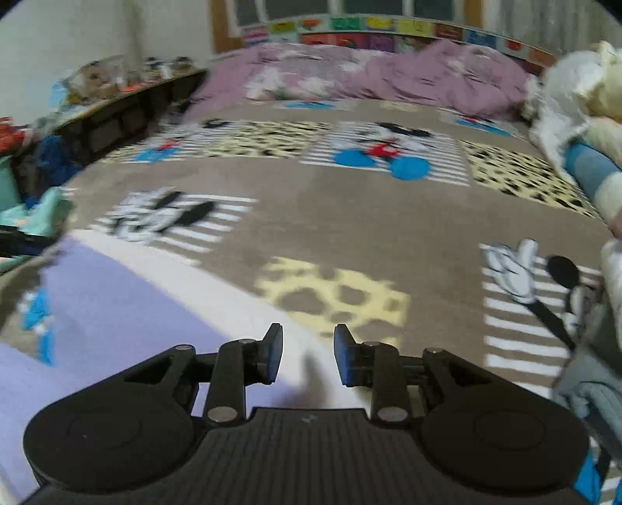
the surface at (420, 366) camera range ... 83 millimetres
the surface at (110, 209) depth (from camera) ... 455 millimetres
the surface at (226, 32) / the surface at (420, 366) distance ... 1966 millimetres
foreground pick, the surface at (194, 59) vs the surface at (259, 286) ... The surface at (259, 286)
